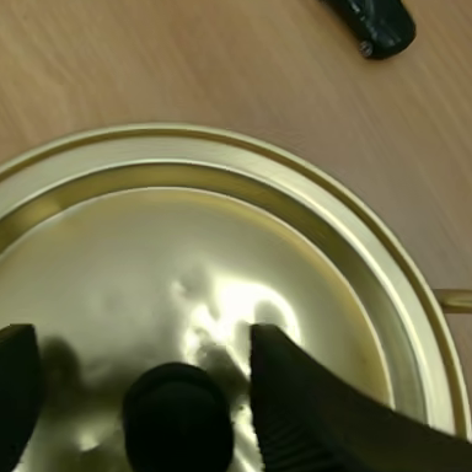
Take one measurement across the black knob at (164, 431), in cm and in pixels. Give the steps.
Physical size: about 2.6 cm
Endpoints: (124, 435), (232, 426)
Size in the image = sqrt((232 - 124)^2 + (435 - 426)^2) = 108 px
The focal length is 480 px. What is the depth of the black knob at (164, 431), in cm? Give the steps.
Depth = focal length * physical size / size in the image = 480 * 2.6 / 108 = 11.6 cm
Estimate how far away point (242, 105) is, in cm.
23.6
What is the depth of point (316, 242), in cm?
15.1
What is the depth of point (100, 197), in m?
0.146
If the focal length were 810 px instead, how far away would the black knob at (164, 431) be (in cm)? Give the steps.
Depth = focal length * physical size / size in the image = 810 * 2.6 / 108 = 19.5 cm
